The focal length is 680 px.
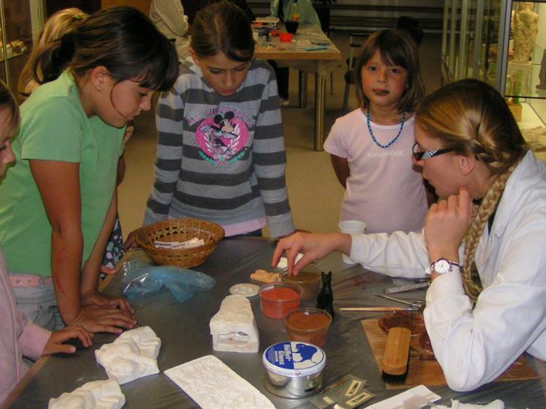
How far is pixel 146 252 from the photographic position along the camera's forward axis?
2073 millimetres

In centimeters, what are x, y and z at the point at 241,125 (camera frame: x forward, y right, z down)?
(249, -11, -29)

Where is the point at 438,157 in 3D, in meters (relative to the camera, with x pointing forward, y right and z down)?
(1.71, 0.42, -0.12)

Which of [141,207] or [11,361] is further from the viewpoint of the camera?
[141,207]

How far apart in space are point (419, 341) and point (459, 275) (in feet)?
0.59

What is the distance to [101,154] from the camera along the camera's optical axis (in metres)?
1.94

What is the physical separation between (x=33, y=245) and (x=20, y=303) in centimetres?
17

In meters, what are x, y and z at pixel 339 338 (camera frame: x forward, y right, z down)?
(1.62, 0.16, 0.32)

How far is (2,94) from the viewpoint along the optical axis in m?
1.55

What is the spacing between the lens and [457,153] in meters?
1.68

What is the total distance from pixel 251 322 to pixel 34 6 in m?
4.60

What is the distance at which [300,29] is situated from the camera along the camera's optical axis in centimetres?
733

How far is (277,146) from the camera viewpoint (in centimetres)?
255

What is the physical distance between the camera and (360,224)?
6.96 feet

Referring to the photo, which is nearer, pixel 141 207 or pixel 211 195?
pixel 211 195

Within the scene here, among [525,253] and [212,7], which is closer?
[525,253]

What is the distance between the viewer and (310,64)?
6033 mm

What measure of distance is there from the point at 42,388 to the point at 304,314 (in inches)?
23.8

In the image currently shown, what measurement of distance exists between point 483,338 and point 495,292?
11 cm

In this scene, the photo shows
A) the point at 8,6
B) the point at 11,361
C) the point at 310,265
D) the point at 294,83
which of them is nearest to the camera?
the point at 11,361

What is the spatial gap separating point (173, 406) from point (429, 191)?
5.95ft

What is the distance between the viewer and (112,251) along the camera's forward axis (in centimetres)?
234

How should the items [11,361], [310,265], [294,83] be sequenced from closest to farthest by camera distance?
[11,361]
[310,265]
[294,83]
